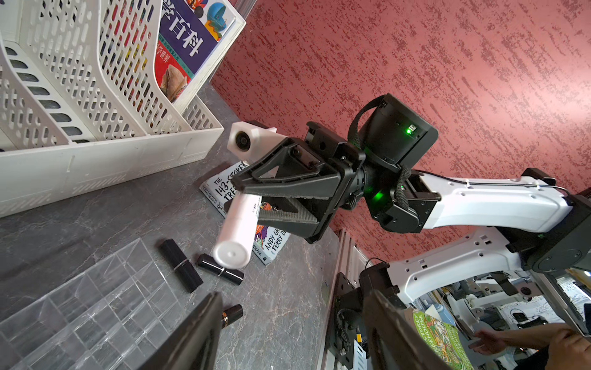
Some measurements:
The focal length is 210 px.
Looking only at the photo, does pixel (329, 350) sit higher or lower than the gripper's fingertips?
In the photo, pixel (329, 350) appears lower than the gripper's fingertips.
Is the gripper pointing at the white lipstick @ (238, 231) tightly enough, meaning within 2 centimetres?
No
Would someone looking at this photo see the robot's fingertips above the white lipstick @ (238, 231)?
No.
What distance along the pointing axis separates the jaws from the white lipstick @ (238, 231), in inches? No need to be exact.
About 1 inch along the axis.
